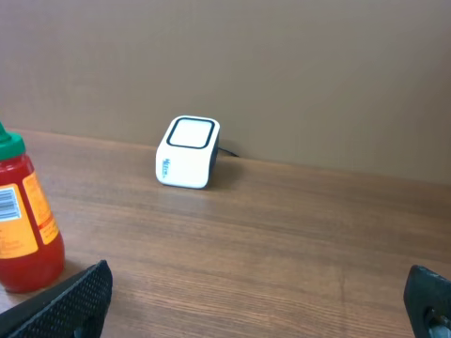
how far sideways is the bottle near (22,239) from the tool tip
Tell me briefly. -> Roughly 21.2 cm to the left for the bottle.
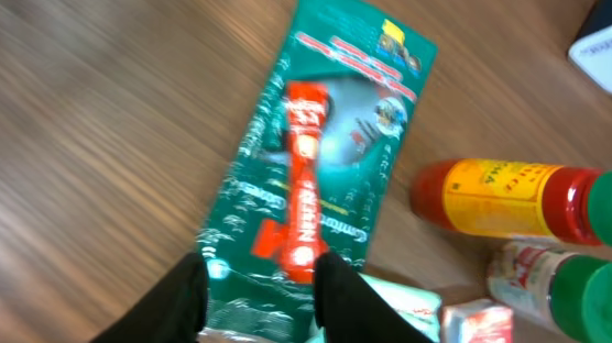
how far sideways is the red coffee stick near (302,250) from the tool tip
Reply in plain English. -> Roughly 2.8 cm to the right for the red coffee stick.
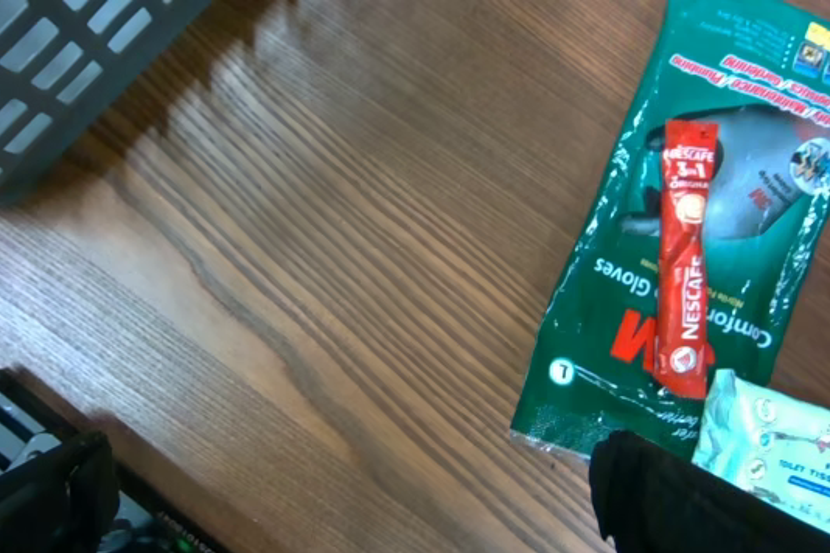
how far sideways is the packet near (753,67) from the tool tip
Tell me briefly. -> Roughly 22.5 cm to the right for the packet near (753,67).
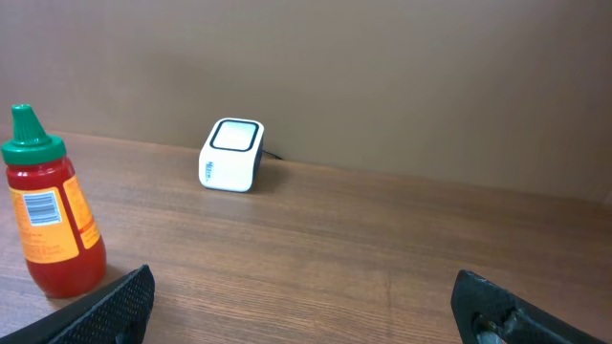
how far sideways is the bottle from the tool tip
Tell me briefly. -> Roughly 21.3 cm to the left for the bottle.
